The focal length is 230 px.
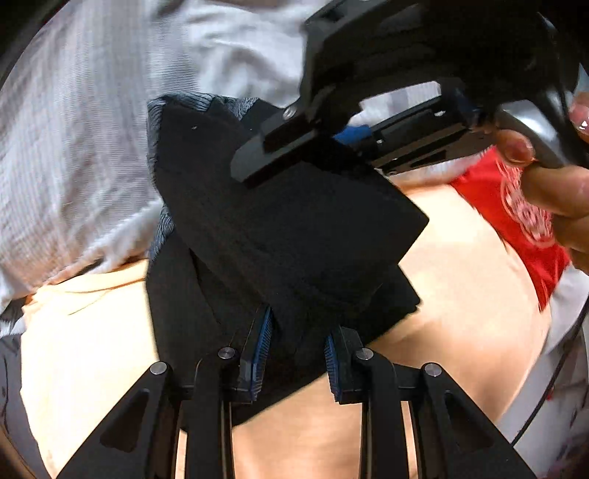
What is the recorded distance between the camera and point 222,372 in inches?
2.59

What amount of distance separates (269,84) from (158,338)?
0.330m

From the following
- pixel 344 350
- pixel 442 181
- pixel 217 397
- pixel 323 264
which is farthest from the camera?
pixel 442 181

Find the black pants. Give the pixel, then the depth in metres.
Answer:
[280,236], 0.108 metres

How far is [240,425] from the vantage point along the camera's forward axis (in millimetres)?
167

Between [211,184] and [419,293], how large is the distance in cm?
26.6

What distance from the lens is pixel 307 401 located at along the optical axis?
0.181 metres

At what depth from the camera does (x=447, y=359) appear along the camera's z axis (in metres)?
0.204

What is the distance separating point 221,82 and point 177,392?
29.1 centimetres

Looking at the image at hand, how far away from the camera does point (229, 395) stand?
0.204ft

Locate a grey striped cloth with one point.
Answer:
(66, 155)

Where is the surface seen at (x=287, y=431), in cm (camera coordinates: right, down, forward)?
(-0.8, 17.0, 16.4)

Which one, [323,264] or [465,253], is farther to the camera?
[465,253]

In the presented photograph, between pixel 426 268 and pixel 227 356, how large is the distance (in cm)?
29.2

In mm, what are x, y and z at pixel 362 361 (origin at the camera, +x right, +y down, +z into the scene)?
(23, 39, 71)

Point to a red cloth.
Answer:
[526,228]

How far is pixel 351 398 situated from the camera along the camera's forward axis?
0.062 metres

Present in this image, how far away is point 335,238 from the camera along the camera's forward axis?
0.109 meters

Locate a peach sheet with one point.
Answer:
(85, 354)

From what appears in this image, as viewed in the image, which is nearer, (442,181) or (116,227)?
(116,227)

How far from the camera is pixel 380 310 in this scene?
0.663 ft
